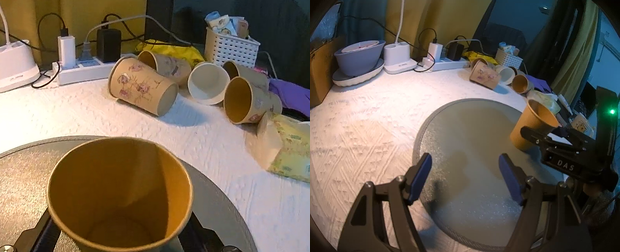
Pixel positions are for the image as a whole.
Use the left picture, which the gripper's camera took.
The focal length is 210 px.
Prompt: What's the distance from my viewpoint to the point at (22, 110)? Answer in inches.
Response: Approximately 11 in.

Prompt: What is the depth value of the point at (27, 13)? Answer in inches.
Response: Approximately 13 in.

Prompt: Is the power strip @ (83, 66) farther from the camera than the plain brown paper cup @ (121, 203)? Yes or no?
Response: Yes.

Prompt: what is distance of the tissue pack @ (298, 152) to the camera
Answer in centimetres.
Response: Approximately 21 cm.

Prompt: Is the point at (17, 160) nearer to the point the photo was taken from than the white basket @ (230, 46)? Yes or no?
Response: Yes.

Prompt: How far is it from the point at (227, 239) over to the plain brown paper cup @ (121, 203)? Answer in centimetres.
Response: Approximately 10 cm.

